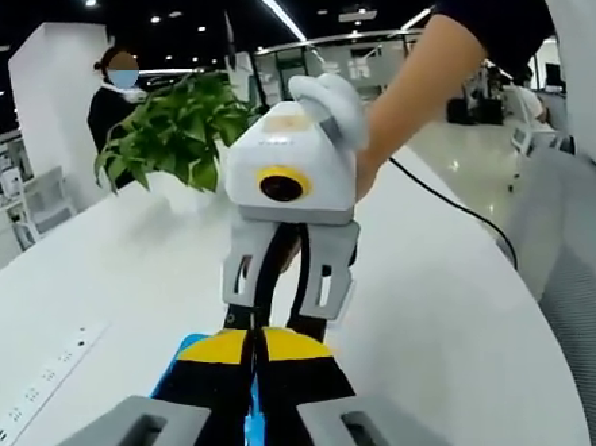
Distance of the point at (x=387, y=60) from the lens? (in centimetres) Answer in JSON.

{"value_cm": 494.5}

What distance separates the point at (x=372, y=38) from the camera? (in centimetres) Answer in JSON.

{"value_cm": 477.8}

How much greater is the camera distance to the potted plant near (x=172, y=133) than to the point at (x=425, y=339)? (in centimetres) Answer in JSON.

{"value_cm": 26.6}

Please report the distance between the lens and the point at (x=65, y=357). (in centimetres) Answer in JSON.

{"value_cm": 25.7}

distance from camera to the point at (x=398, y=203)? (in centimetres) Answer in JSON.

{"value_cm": 54.3}

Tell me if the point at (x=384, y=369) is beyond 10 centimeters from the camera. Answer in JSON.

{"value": true}

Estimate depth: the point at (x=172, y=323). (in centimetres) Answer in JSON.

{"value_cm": 32.9}

